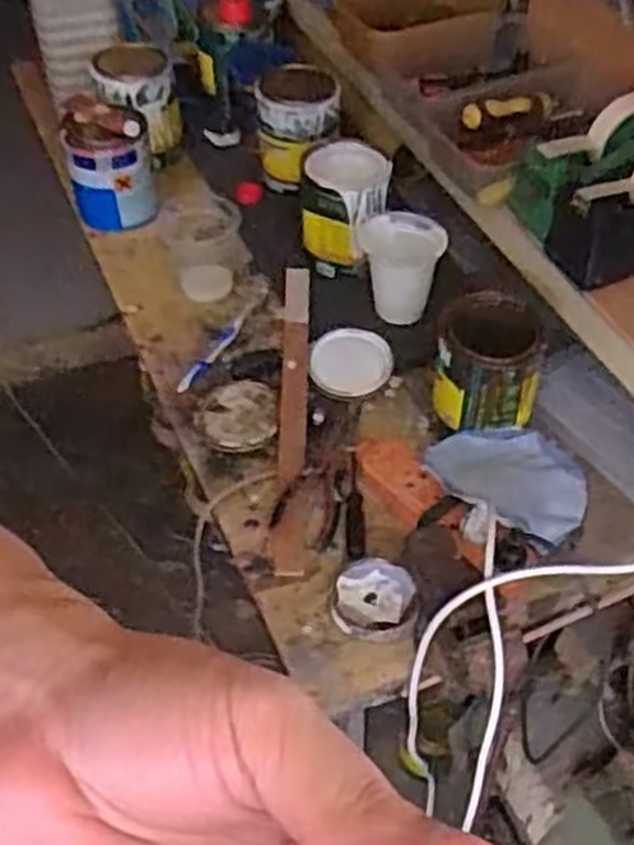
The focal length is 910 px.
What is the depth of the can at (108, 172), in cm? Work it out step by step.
Endpoints: (91, 97), (113, 232)
Actual size: about 16.8 cm
Size in pixels = sqrt((113 - 91)^2 + (232 - 97)^2) = 137 px
Depth = focal length * actual size / size in pixels = 910 * 16.8 / 137 = 111.6 cm
